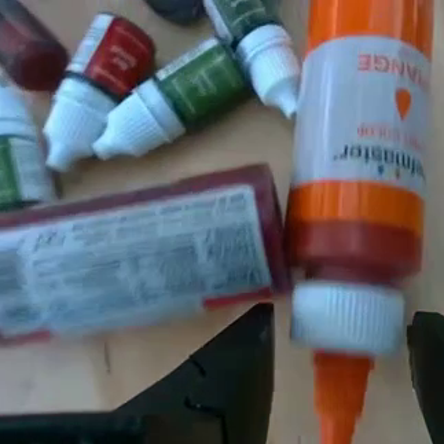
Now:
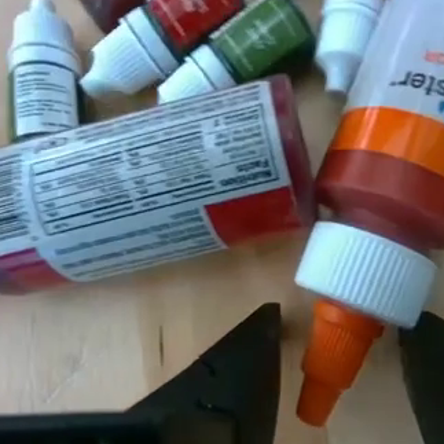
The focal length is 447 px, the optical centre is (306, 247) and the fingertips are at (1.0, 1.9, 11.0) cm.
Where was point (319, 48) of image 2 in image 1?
[258, 86]
